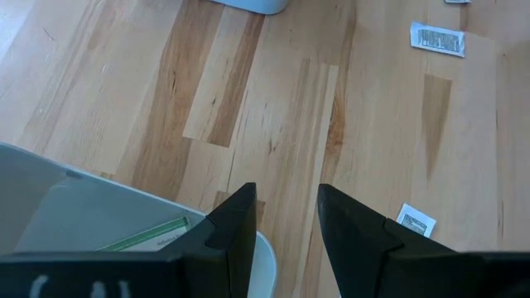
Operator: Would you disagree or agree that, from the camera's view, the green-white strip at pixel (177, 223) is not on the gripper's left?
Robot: Disagree.
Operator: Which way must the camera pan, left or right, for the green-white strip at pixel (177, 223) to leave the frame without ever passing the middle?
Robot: Right.
